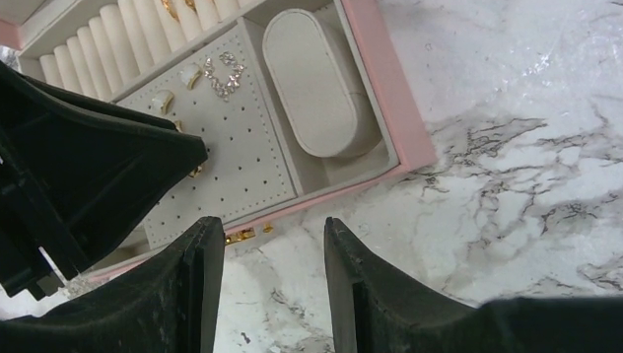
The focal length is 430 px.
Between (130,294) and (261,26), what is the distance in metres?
0.180

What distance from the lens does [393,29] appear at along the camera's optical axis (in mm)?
262

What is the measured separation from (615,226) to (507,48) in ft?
0.352

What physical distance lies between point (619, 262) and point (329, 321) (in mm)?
170

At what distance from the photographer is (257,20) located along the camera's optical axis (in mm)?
223

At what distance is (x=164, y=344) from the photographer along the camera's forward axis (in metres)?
0.080

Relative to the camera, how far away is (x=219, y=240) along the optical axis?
0.453 ft

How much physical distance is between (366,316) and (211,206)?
0.171 metres

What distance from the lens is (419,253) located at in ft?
0.874

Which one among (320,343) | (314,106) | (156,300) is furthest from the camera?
(320,343)

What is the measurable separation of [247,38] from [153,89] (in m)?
0.072

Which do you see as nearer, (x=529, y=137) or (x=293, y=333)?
(x=529, y=137)

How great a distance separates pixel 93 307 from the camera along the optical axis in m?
0.072

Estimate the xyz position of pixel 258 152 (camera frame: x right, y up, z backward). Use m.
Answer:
(-0.027, 0.012, -0.218)

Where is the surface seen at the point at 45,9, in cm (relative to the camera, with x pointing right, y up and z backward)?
(-18.1, 11.4, -27.7)

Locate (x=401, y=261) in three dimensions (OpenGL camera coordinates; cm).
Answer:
(5.6, -5.3, -27.1)

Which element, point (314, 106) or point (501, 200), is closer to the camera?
point (314, 106)

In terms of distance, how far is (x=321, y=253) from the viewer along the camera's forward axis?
294mm

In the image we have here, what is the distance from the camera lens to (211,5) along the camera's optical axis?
235mm

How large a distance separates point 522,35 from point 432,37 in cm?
4.7

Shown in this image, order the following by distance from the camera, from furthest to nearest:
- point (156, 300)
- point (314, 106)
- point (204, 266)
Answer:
1. point (314, 106)
2. point (204, 266)
3. point (156, 300)

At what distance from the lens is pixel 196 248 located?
0.110 m

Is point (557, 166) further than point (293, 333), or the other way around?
point (293, 333)
